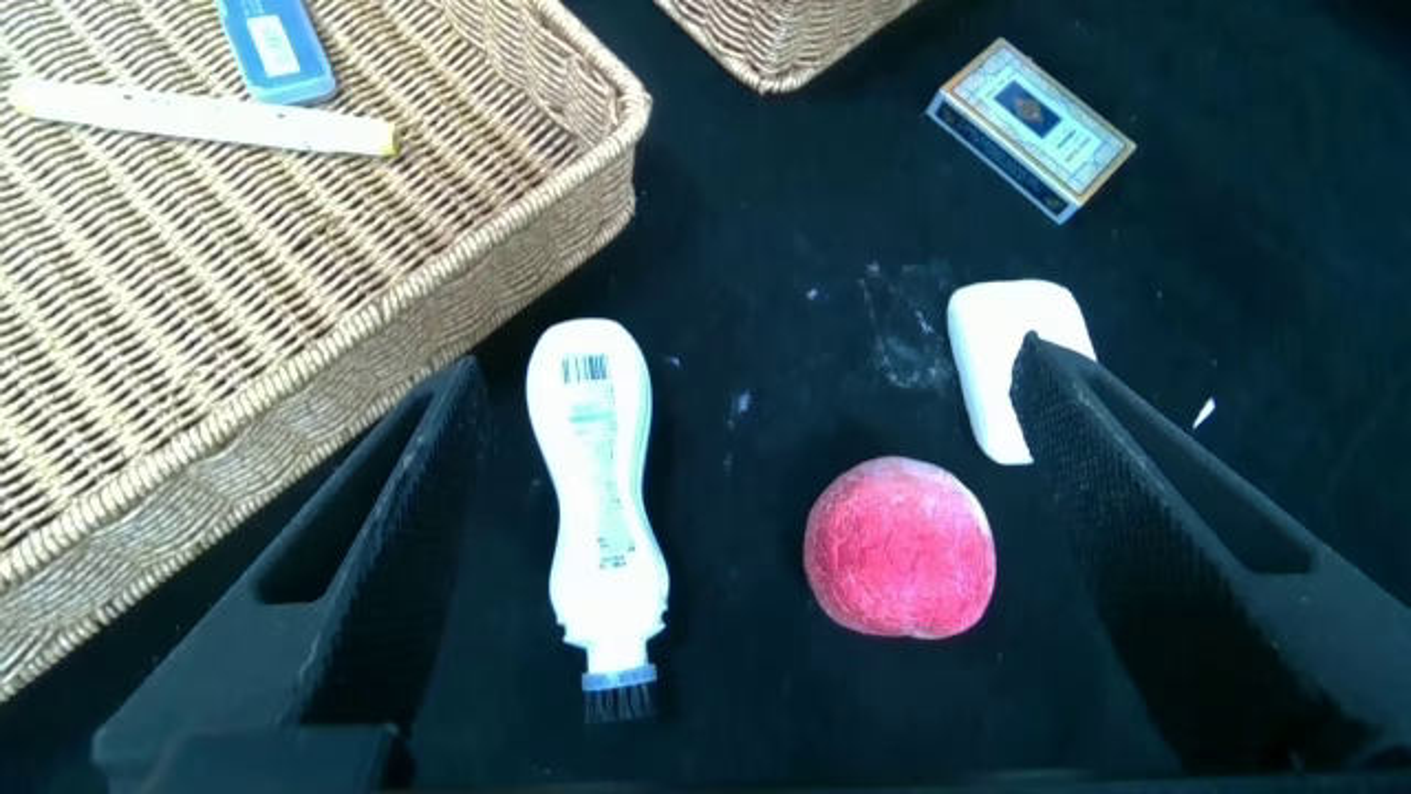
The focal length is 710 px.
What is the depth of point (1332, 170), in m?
0.423
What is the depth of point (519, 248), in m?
0.274
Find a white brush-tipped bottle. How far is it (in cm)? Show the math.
Position in the image: (589, 384)
Edges: (580, 320), (626, 718)
Size in pixels = √((626 − 580)² + (718 − 320)²) = 401 px
Physical size ≈ 14.7 cm
Distance from the camera = focal length × physical size ÷ size in pixels = 710 × 14.7 ÷ 401 = 26.0 cm
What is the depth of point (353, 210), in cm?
31.4
